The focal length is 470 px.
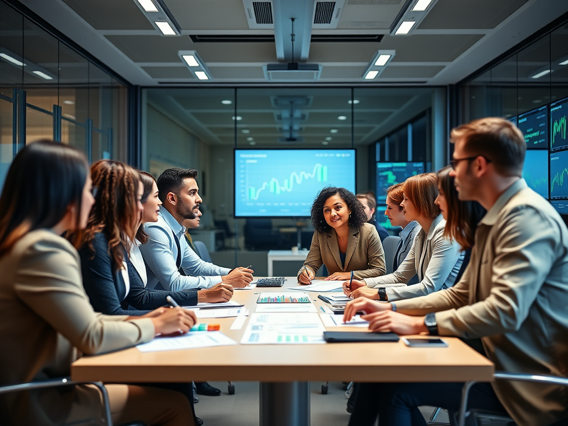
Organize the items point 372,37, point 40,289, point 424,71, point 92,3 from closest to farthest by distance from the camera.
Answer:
point 40,289, point 92,3, point 372,37, point 424,71

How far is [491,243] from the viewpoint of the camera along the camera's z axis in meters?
1.63

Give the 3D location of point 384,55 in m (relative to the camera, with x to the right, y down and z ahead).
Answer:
(1.13, -1.77, 5.27)

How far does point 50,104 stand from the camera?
4469 millimetres

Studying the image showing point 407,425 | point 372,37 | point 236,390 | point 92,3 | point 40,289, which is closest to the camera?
point 40,289

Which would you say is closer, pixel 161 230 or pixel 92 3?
pixel 161 230

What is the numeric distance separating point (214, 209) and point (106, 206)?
510cm

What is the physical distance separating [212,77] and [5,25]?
285 centimetres

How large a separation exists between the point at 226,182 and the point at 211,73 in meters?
1.62

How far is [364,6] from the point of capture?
4.13 meters

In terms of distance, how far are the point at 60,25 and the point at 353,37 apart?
2.92 m

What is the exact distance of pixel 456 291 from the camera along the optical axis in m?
1.88

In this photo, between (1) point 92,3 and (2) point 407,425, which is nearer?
(2) point 407,425

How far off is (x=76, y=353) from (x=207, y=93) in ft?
19.3

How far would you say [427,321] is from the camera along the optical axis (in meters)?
1.62

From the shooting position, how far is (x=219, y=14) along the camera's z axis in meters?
4.34

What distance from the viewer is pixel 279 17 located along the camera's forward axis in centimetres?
420

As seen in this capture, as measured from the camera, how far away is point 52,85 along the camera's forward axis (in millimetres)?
4562

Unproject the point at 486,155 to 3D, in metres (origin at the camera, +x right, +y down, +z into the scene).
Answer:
(0.70, -0.20, 1.62)

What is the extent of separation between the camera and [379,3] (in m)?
4.06

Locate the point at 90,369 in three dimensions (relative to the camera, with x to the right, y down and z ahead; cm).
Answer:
(-54, 43, 130)

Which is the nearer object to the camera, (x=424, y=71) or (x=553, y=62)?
(x=553, y=62)

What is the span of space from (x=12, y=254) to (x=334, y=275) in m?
2.44
